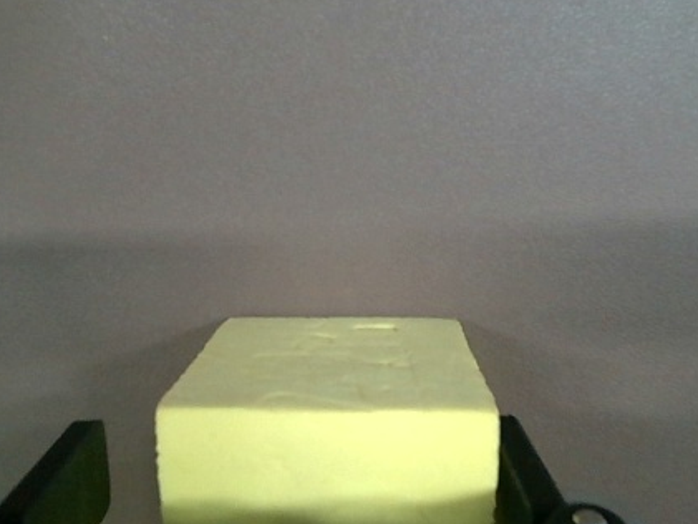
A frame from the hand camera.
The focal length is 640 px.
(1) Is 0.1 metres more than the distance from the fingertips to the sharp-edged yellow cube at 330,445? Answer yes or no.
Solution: Yes
